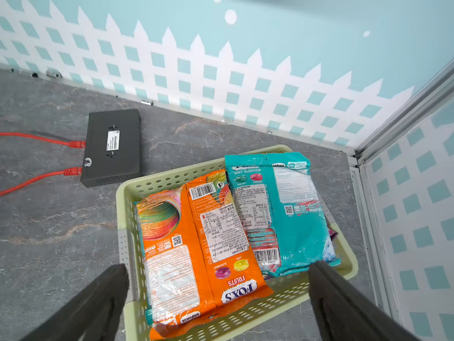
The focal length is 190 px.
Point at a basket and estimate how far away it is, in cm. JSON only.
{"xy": [224, 331], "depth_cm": 22.0}
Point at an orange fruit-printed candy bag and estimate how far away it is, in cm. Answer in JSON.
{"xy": [237, 284], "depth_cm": 22.7}
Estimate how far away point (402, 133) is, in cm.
42.5
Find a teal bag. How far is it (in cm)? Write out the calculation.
Pixel: (274, 193)
Edge pixels: (242, 222), (318, 198)
Span in pixels = √((318 - 242)² + (222 - 198)²) = 80 px
Real span ≈ 11.4 cm
Distance = focal length × real span / span in pixels = 190 × 11.4 / 80 = 27.1 cm
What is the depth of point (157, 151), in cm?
42.1
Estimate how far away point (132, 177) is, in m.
0.370
